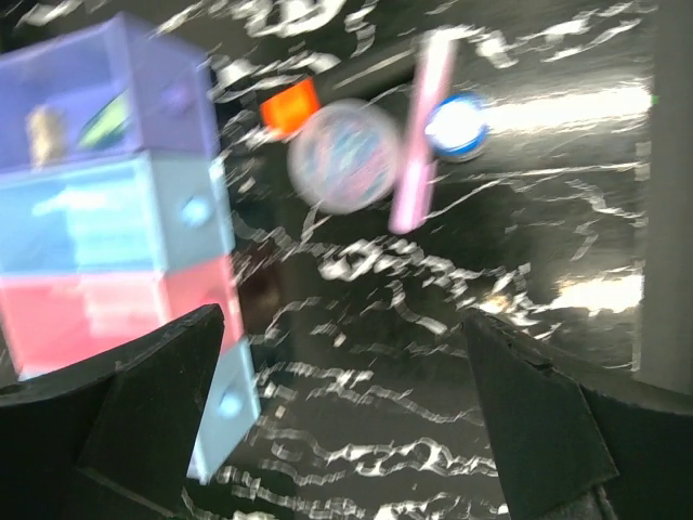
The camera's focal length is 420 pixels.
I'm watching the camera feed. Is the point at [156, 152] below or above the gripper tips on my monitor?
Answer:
The point at [156, 152] appears above the gripper tips in the frame.
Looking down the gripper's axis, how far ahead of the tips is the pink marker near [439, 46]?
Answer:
The pink marker near [439, 46] is 16.7 centimetres ahead.
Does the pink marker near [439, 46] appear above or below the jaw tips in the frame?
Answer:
The pink marker near [439, 46] appears above the jaw tips in the frame.
